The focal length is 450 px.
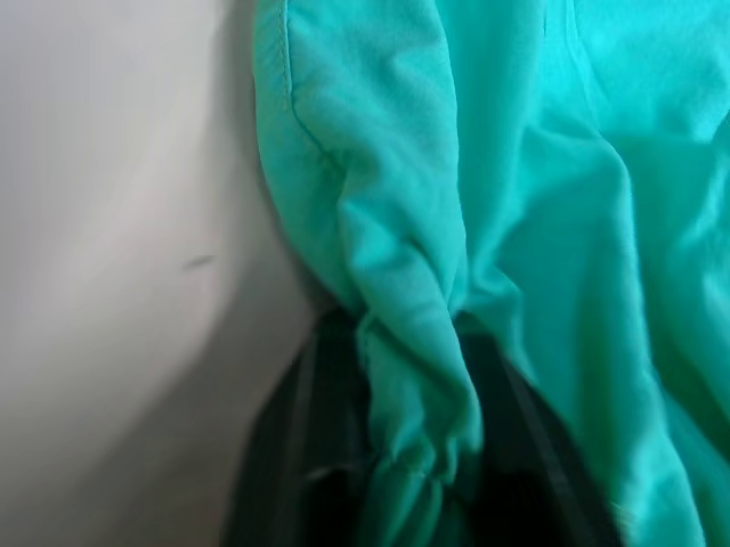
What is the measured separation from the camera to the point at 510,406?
62 millimetres

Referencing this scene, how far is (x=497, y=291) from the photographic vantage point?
0.312 feet

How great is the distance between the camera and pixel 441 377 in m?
0.065

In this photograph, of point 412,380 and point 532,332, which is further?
point 532,332

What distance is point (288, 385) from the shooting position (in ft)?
0.212

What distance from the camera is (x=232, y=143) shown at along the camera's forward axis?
0.298ft

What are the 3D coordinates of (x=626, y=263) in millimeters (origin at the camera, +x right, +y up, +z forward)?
(57, 2, 96)

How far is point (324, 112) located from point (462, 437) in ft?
0.195

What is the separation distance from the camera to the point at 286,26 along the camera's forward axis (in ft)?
0.283

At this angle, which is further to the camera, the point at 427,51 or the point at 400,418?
the point at 427,51

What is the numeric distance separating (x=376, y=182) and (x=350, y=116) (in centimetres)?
1.6

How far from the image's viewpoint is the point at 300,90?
0.086 meters

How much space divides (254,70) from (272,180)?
0.022 metres

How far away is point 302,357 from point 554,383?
0.055 m

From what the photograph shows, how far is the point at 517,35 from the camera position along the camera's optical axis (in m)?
0.100

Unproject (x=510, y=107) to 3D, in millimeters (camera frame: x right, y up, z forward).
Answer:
(33, 38, 101)

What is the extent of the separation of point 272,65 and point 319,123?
1.7cm

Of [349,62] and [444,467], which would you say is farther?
[349,62]

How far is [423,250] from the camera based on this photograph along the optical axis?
0.074m

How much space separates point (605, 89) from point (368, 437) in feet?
0.408

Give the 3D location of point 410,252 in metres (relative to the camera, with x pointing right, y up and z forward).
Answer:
(0.007, 0.003, 0.073)
